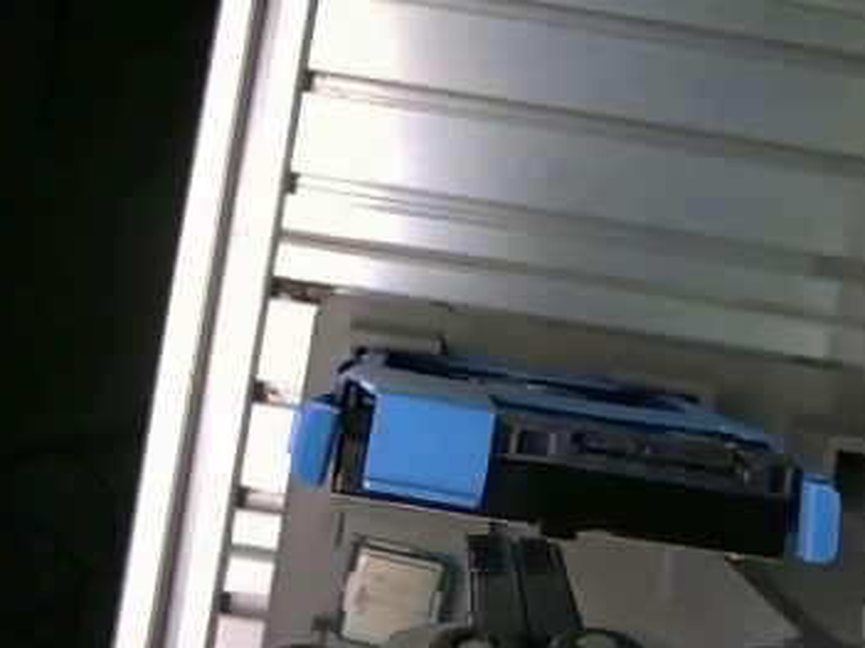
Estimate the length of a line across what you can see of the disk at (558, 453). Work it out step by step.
Physical size: about 11.4 cm
Edges: (298, 411), (835, 498)
Size in pixels = sqrt((835 - 298)^2 + (498 - 411)^2) = 544 px
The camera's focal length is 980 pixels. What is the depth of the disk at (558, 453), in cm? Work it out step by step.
Distance = focal length * physical size / size in pixels = 980 * 11.4 / 544 = 20.5 cm
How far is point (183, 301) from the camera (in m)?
0.37
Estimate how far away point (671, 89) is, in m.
0.37
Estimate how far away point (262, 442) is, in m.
0.36
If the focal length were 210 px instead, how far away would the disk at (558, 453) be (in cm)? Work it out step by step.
Distance = focal length * physical size / size in pixels = 210 * 11.4 / 544 = 4.4 cm
